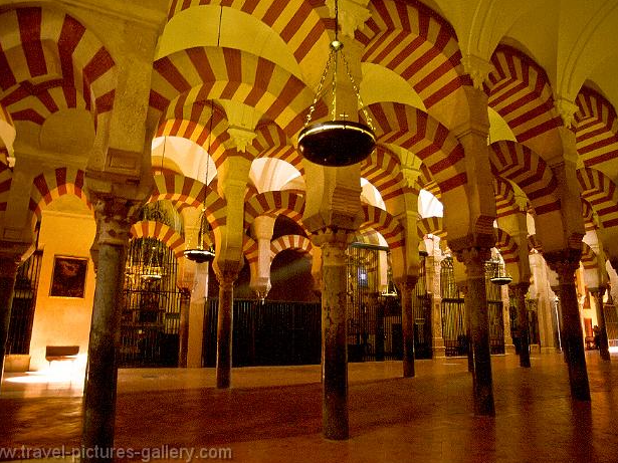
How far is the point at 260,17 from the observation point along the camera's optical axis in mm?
4835

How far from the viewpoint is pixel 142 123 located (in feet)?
11.3

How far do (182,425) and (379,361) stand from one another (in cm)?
1041

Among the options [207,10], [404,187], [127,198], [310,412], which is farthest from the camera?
[404,187]

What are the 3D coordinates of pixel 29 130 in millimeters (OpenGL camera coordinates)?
(-4075, 1481, -6434)

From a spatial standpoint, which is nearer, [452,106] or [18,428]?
[18,428]

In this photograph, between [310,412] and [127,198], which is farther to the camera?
[310,412]

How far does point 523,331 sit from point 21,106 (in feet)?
36.4

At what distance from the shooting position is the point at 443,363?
12.1m

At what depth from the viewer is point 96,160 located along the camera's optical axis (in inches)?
133

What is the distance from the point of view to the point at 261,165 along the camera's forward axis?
12.0 metres

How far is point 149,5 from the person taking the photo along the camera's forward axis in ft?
11.9

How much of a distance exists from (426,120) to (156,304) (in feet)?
31.4

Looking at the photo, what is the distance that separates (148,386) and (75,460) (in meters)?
4.11

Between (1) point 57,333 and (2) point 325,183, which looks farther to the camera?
(1) point 57,333

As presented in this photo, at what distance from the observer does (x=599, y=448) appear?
329cm

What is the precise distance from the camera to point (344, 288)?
4.03m

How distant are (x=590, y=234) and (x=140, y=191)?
15.4 meters

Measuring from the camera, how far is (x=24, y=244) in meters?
6.40

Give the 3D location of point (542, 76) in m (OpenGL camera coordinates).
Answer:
(3.60, 2.39, -6.76)

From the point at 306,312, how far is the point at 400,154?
19.2ft

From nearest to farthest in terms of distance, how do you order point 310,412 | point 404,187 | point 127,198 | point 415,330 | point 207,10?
1. point 127,198
2. point 310,412
3. point 207,10
4. point 404,187
5. point 415,330

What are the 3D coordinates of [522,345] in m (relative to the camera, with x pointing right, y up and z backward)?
(5.05, -2.72, -10.36)
